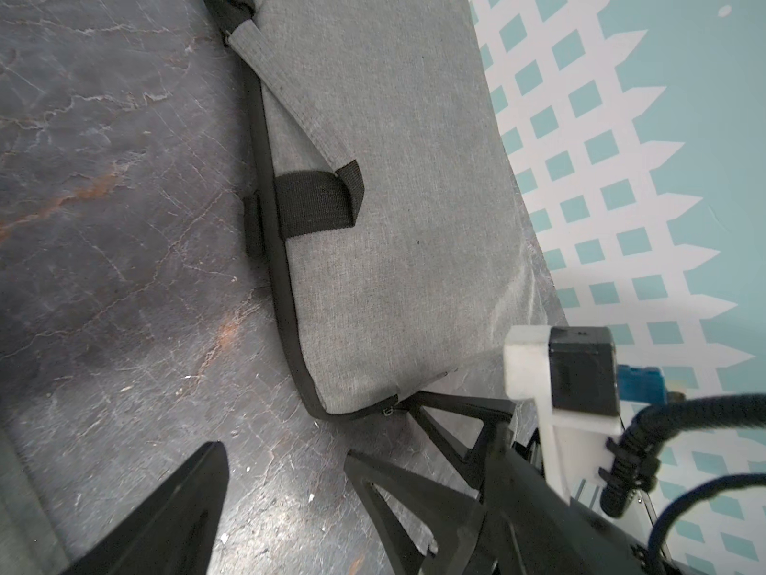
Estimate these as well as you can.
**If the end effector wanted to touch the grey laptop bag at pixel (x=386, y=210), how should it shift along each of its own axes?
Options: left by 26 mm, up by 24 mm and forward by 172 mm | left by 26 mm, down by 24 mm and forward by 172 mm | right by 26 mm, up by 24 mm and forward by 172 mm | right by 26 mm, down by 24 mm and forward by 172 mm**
right by 26 mm, up by 24 mm and forward by 172 mm

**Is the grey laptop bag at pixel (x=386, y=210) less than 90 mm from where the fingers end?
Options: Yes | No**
No

